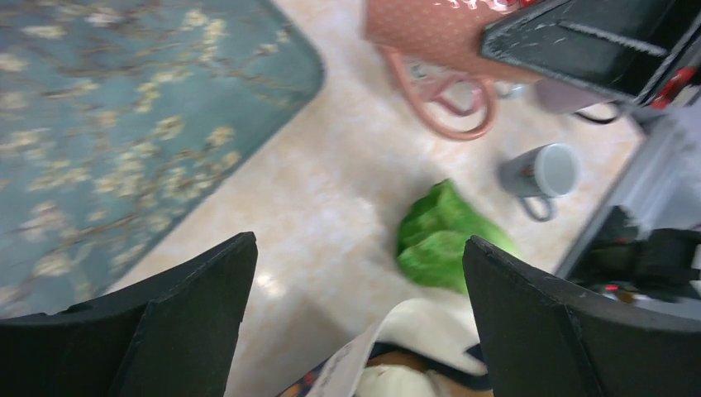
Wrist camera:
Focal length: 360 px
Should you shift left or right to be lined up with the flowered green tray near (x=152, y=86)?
left
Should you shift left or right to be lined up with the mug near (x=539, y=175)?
right
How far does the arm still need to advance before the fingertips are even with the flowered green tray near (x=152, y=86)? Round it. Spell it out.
twenty-seven centimetres
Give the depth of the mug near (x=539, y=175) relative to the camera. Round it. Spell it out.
forty-four centimetres
